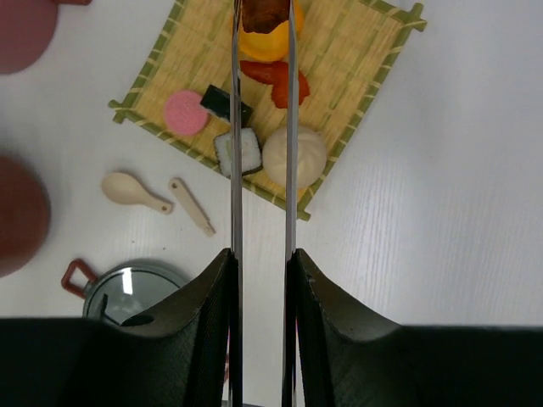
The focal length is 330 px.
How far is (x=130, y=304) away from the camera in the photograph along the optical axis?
363 millimetres

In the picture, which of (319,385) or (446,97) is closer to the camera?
(319,385)

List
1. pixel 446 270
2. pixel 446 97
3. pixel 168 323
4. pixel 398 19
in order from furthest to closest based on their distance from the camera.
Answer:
pixel 446 270
pixel 446 97
pixel 398 19
pixel 168 323

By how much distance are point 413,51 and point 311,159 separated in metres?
0.145

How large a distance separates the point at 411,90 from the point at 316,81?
0.297ft

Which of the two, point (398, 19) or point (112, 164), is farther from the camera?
point (112, 164)

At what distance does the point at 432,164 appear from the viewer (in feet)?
1.062

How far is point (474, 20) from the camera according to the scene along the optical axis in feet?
0.994

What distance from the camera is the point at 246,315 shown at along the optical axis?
0.364 meters

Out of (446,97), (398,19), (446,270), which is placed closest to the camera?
(398,19)

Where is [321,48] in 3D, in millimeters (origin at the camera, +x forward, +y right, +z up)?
(314, 47, 150)

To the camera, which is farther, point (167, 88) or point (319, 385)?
point (167, 88)

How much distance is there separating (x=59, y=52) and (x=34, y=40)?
23mm

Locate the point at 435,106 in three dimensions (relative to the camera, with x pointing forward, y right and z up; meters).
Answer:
(0.316, 0.157, 0.096)

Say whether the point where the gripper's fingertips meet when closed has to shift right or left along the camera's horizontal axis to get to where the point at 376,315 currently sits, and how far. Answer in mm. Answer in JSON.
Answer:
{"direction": "right", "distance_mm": 28}

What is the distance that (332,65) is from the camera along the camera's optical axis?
1.034ft

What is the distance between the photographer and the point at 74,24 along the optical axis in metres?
0.340

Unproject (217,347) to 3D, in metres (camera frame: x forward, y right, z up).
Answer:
(0.081, -0.013, -0.035)

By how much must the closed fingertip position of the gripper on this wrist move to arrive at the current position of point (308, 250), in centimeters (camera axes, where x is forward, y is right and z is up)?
(19.8, 4.2, -2.6)

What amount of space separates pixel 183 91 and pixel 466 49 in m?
0.270

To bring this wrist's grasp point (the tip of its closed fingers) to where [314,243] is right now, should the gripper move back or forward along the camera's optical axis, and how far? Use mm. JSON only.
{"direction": "forward", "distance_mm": 197}

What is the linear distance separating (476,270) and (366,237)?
4.54 inches

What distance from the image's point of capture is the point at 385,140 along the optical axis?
32.5cm

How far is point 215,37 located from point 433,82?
0.703 ft

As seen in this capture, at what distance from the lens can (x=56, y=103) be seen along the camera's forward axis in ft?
1.157

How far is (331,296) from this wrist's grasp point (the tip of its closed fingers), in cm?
6.2

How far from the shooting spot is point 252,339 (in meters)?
0.367
